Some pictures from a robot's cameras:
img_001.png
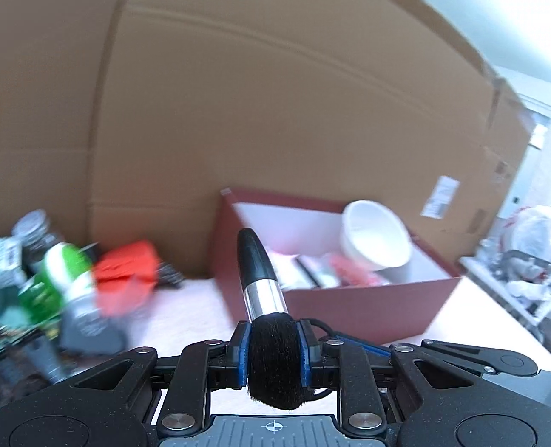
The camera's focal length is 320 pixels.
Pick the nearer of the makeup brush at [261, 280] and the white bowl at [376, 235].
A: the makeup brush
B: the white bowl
A
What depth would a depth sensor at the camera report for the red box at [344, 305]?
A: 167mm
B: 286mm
B
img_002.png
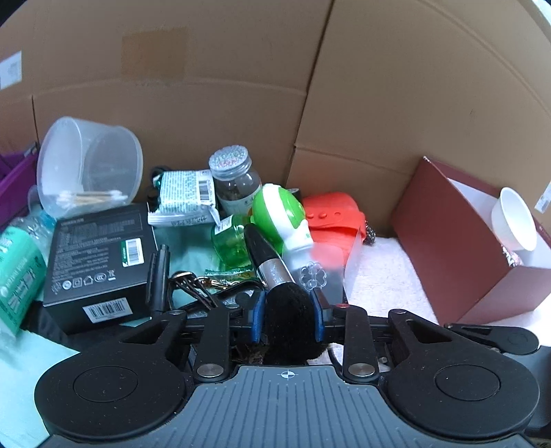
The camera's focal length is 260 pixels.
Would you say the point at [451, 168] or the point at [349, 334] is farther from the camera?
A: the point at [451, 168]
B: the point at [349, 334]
A
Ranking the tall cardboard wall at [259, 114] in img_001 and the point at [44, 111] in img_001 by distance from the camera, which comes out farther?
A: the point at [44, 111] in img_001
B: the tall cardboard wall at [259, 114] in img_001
B
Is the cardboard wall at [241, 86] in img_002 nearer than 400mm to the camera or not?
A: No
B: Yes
B
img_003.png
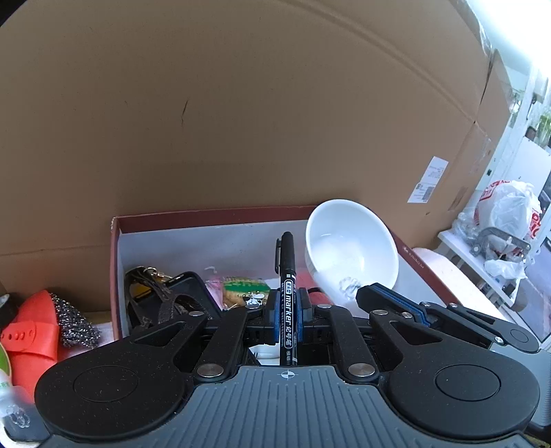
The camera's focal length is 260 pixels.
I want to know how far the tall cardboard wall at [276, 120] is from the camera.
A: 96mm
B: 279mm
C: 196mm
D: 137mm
C
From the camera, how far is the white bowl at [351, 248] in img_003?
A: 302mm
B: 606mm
A
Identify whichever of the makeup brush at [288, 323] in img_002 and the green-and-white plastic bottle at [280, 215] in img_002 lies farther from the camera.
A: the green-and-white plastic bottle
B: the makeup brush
A
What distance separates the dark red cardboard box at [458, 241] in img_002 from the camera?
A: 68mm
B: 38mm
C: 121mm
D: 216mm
D
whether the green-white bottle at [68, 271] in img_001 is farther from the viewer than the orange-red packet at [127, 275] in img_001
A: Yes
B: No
B
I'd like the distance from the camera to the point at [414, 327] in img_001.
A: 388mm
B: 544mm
A
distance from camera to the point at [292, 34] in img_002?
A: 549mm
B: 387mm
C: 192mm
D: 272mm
C
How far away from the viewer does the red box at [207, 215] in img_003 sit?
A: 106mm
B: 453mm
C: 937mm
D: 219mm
D
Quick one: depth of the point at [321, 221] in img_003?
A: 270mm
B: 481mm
A
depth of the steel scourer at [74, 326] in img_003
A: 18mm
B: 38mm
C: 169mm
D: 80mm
C
